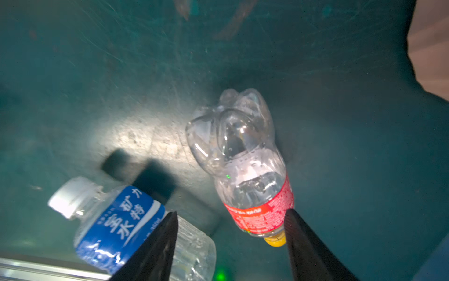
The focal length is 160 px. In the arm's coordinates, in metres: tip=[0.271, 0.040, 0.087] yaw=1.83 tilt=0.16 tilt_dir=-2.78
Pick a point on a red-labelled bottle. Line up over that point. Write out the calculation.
Red-labelled bottle: at (243, 170)
Where the gripper would land: (232, 200)
Offset right in the picture ≈ 0.007 m
Offset up in the picture ≈ 0.023 m
Picture right, in the arm's axes = (cos(yaw), sin(yaw)) = (cos(1.83), sin(1.83)) = (-0.256, 0.967)
Picture up, in the arm's axes = (-sin(yaw), cos(yaw)) = (-0.967, -0.256)
Move = offset right × picture right + offset up × picture up = 0.007 × (-0.256, 0.967) + 0.023 × (-0.967, -0.256) = (-0.024, 0.001) m
New position = tip + move = (0.271, 0.040) + (-0.024, 0.001) = (0.247, 0.041) m
Length of the move = √((-0.024)² + 0.001²) = 0.024 m
Lined up before moving (within 0.02 m)? 0.024 ≥ 0.02, so no
